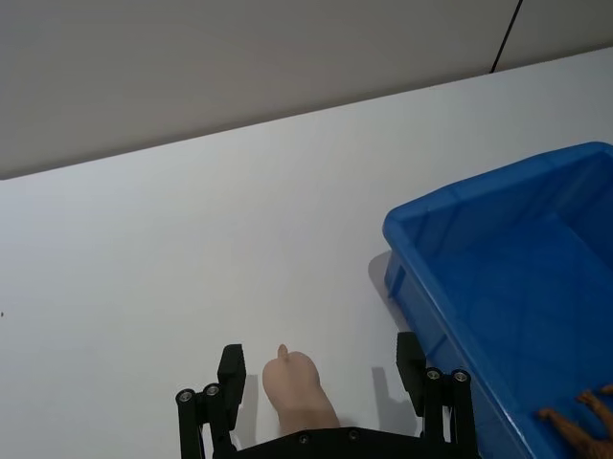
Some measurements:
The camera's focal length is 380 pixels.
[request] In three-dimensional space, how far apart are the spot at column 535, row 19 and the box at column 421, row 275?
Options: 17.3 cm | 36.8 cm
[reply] 36.8 cm
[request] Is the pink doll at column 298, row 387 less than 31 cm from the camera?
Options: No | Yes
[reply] Yes
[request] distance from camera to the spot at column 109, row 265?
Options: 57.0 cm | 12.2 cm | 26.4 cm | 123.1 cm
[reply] 26.4 cm
